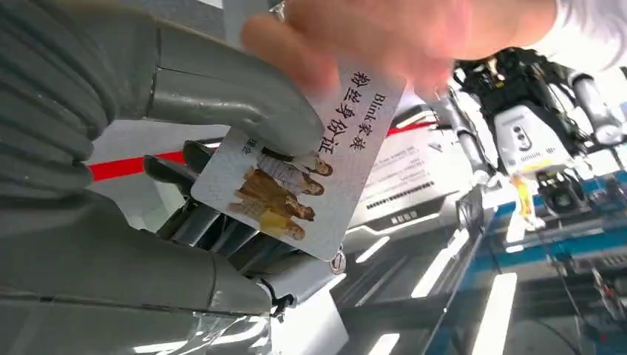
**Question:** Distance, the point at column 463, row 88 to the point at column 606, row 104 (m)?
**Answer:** 0.61 m

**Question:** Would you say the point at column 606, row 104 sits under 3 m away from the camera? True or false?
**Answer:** true

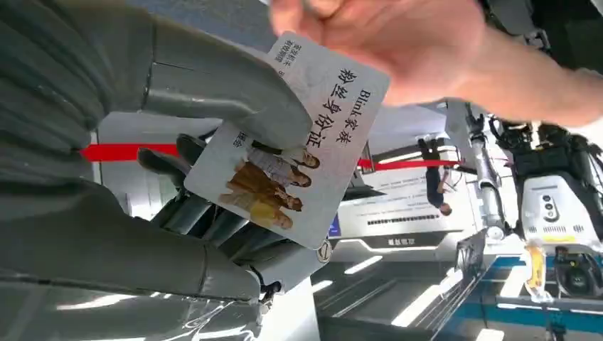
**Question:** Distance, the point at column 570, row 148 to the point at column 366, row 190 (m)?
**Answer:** 1.01 m

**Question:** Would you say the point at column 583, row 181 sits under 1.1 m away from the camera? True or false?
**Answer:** false

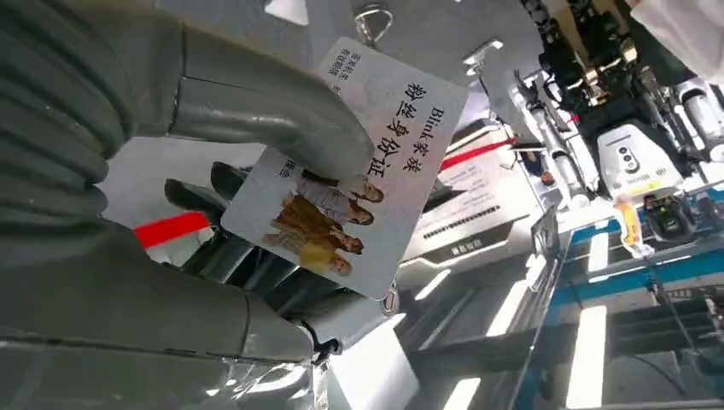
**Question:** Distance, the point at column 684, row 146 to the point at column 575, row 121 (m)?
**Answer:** 0.45 m

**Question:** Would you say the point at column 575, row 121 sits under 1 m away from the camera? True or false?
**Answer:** false

